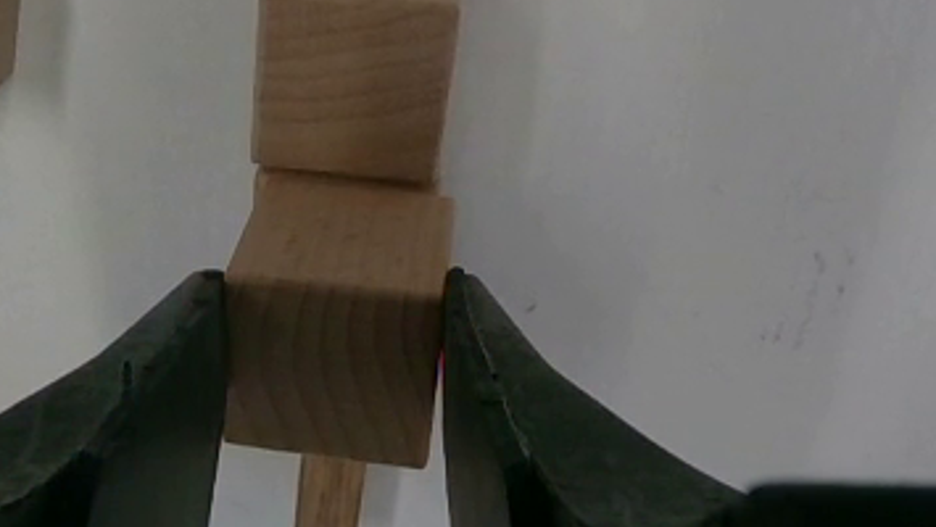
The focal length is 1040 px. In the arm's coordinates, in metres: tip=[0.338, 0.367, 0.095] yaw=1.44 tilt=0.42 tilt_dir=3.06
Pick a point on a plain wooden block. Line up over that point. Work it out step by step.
Plain wooden block: at (336, 272)
Where the gripper would land: (335, 292)
Error right in the picture ≈ 0.000 m
Error up in the picture ≈ 0.006 m
Picture right, in the arm's axes = (cos(yaw), sin(yaw)) = (cos(1.44), sin(1.44)) = (0.130, 0.991)
Picture up, in the arm's axes = (-sin(yaw), cos(yaw)) = (-0.991, 0.130)
Move = error right × picture right + error up × picture up = 0.000 × (0.130, 0.991) + 0.006 × (-0.991, 0.130) = (-0.006, 0.001) m
Target = tip + move = (0.338, 0.367) + (-0.006, 0.001) = (0.332, 0.368) m
Distance to move = √((-0.006)² + 0.001²) = 0.006 m
Already lined up (within 0.02 m)? 0.006 < 0.02, so yes
